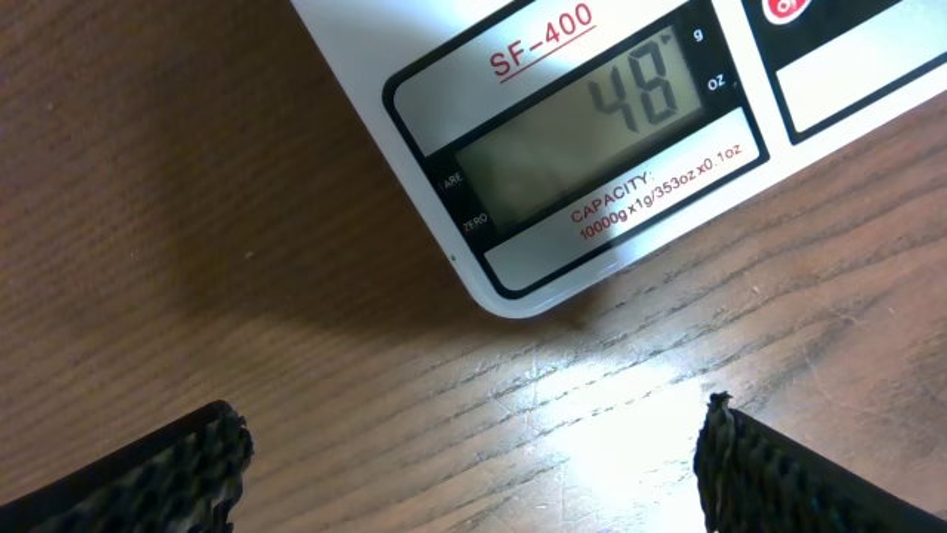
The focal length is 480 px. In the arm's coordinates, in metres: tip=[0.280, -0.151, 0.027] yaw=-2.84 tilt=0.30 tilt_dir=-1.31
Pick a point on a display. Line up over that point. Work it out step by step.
Display: pixel (629, 102)
Spot straight below the gripper: (469, 366)
Error right in the image ≈ 0.033 m
Error up in the image ≈ 0.067 m
Image right, in the arm's axes = (cos(yaw), sin(yaw)) = (cos(-2.84), sin(-2.84)) = (-0.955, -0.297)
Image up, in the arm's axes = (-sin(yaw), cos(yaw)) = (0.297, -0.955)
Move = error right * image right + error up * image up = 0.033 * (-0.955, -0.297) + 0.067 * (0.297, -0.955) = (-0.012, -0.074) m
Target = tip + move = (0.280, -0.151) + (-0.012, -0.074) = (0.268, -0.225) m
Length of the move = sqrt((-0.012)^2 + (-0.074)^2) = 0.075 m
Lined up before moving (within 0.02 m)? 0.075 >= 0.02, so no
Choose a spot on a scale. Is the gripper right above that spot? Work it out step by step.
Scale: pixel (580, 120)
Spot straight below the gripper: (469, 366)
Error right in the image ≈ 0.023 m
Error up in the image ≈ 0.063 m
Image right, in the arm's axes = (cos(yaw), sin(yaw)) = (cos(-2.84), sin(-2.84)) = (-0.955, -0.297)
Image up, in the arm's axes = (-sin(yaw), cos(yaw)) = (0.297, -0.955)
Move = error right * image right + error up * image up = 0.023 * (-0.955, -0.297) + 0.063 * (0.297, -0.955) = (-0.003, -0.067) m
Target = tip + move = (0.280, -0.151) + (-0.003, -0.067) = (0.277, -0.218) m
Length of the move = sqrt((-0.003)^2 + (-0.067)^2) = 0.067 m
Lined up (within 0.02 m)? 0.067 >= 0.02, so no
